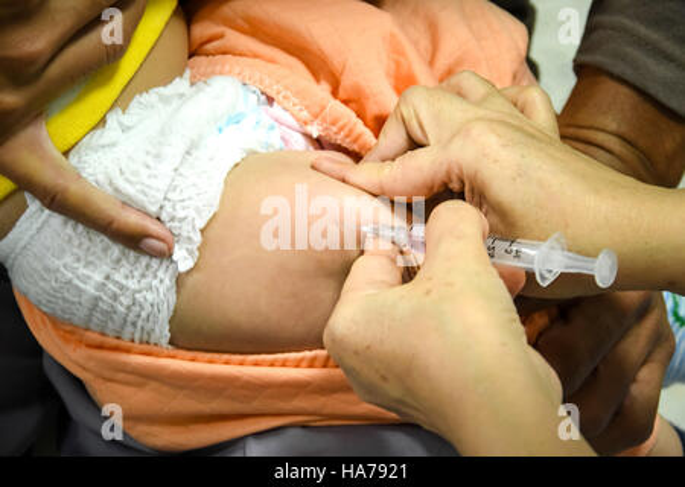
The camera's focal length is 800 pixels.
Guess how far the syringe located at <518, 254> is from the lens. Around 33.9 cm.
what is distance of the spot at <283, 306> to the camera Around 37.8 cm.
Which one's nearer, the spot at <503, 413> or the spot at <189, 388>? The spot at <503, 413>.
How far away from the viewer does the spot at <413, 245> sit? Around 36.4 cm.
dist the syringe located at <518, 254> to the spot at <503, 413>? Around 9.4 cm.
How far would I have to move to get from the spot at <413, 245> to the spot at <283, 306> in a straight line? Around 6.8 cm.
